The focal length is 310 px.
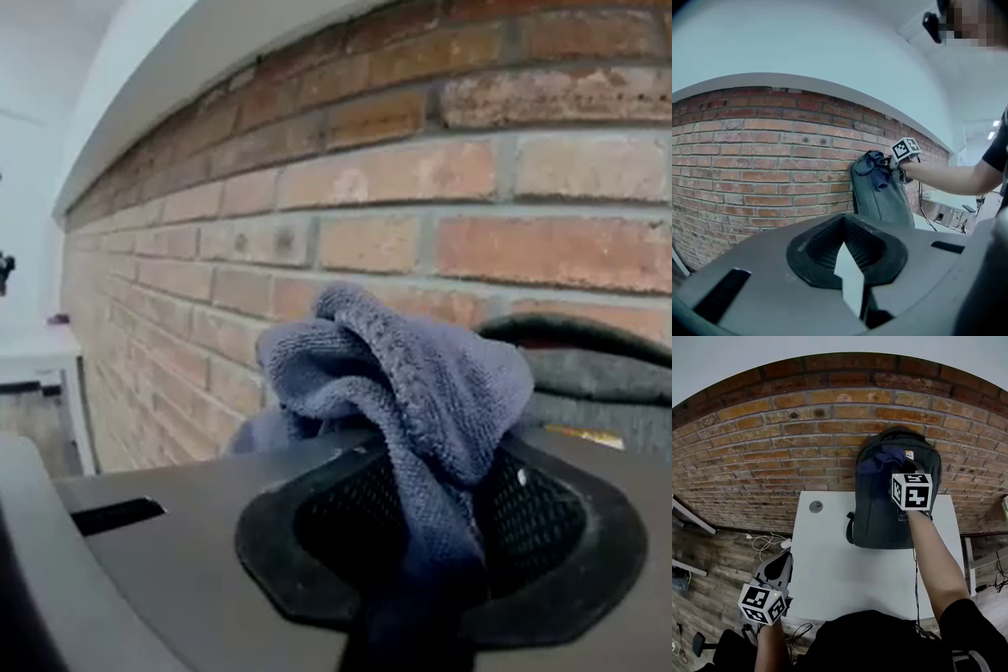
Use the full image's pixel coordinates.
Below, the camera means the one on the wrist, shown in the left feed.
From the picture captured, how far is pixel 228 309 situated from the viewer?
0.401 m

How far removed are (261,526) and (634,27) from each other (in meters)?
0.330

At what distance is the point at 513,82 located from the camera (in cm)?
15.0

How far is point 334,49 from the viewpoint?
25.8cm

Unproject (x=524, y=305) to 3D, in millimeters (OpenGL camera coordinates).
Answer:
(121, 16, -175)

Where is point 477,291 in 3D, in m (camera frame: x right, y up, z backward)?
(0.096, 0.029, -0.195)

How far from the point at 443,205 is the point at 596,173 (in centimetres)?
11.2

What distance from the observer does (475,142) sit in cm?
17.8

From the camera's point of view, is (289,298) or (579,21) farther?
(289,298)

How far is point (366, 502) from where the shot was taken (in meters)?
0.090

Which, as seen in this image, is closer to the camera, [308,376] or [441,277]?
[308,376]

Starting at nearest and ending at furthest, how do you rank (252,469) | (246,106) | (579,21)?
1. (252,469)
2. (579,21)
3. (246,106)

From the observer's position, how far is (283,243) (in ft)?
1.056

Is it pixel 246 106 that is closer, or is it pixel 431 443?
pixel 431 443

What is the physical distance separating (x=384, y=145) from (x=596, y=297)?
0.208m

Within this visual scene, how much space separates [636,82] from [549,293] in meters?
0.167

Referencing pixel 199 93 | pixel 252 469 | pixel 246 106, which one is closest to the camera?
pixel 252 469

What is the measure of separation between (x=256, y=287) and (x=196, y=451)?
0.318 metres

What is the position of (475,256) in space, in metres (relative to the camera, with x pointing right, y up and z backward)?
(0.095, 0.054, -0.192)

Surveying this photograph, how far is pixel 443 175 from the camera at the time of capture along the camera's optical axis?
199 mm

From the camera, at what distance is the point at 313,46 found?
27.8cm

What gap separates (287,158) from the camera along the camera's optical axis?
1.025 ft
